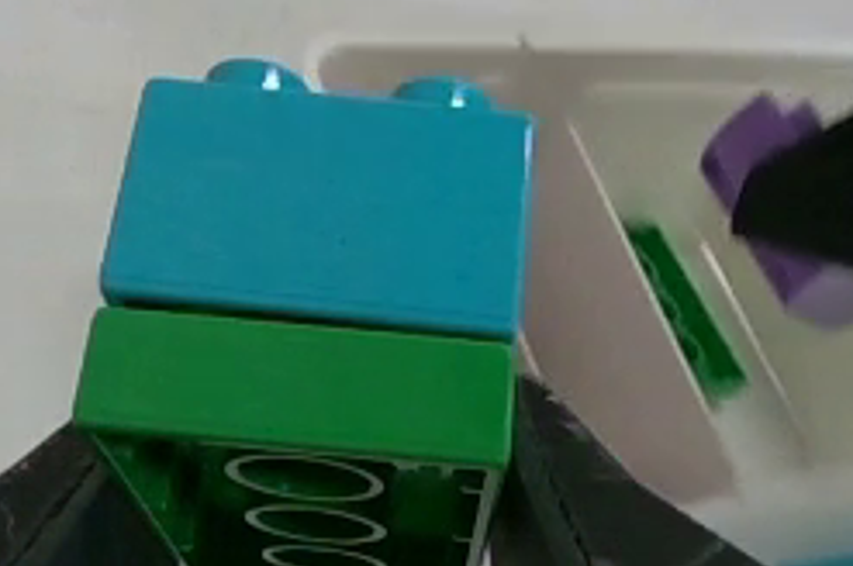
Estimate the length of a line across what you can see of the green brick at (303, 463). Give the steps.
Actual span ~ 3.2 cm
Endpoints: (98, 444), (497, 482)
Apparent span = sqrt((497 - 98)**2 + (482 - 444)**2) = 401 px
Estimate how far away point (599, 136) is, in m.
0.399
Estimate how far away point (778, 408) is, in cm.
43.5
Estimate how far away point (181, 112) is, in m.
0.110
